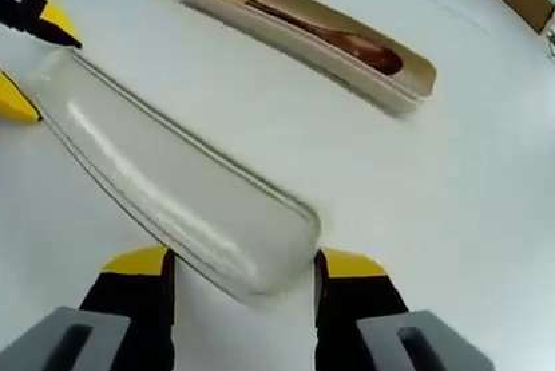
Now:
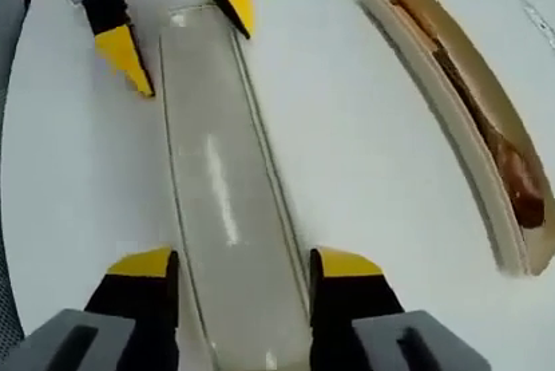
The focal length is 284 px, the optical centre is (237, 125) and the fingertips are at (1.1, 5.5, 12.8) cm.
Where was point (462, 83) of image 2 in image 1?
[278, 12]
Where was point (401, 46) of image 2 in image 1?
[223, 14]
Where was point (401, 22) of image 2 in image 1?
out of view
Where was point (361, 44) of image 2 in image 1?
[191, 27]
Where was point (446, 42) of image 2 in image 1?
out of view
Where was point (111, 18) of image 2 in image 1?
out of view
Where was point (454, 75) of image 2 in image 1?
[269, 10]
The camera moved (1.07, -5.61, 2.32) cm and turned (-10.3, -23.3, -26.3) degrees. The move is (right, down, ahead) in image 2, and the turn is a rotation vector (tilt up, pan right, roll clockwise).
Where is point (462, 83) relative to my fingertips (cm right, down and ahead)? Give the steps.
Same point in image 1: (278, 12)
Lens distortion: noticeable, but triangulation still works here
Corrected for the turn = (278, 12) rotated by (10.3, 23.3, 26.3) degrees = (499, -11)
Parallax in y = -11 − 83 = -94 px
Pixels from centre = -11 − 125 = -136 px
Depth = (focal length × move down − pixels from centre × move ahead) ÷ parallax = (284 × (-5.61) − (-136) × 2.32) ÷ (-94) = (-1593.24 − (-315.52)) ÷ (-94) = -1277.72 ÷ (-94) = 13.6 cm
Right of the camera ≈ 14.1 cm
Down from the camera ≈ -2.6 cm
From the fingertips = (right, down, depth) − fingertips = (14.1, -2.6, 13.6) − (1.1, 5.5, 12.8) = (13.0, -8.1, 0.8) cm
If I closed now, would that point be between the fingertips? no
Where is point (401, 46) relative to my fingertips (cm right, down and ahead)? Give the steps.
Same point in image 1: (223, 14)
Lens distortion: noticeable, but triangulation still works here
Corrected for the turn = (223, 14) rotated by (10.3, 23.3, 26.3) degrees = (421, -29)
Parallax in y = -29 − 46 = -75 px
Pixels from centre = -29 − 125 = -154 px
Depth = (focal length × move down − pixels from centre × move ahead) ÷ parallax = (284 × (-5.61) − (-154) × 2.32) ÷ (-75) = (-1593.24 − (-357.28)) ÷ (-75) = -1235.96 ÷ (-75) = 16.5 cm
Right of the camera ≈ 11.2 cm
Down from the camera ≈ -5.4 cm
From the fingertips = (right, down, depth) − fingertips = (11.2, -5.4, 16.5) − (1.1, 5.5, 12.8) = (10.1, -10.9, 3.7) cm
If I closed now, would that point be between the fingertips? no
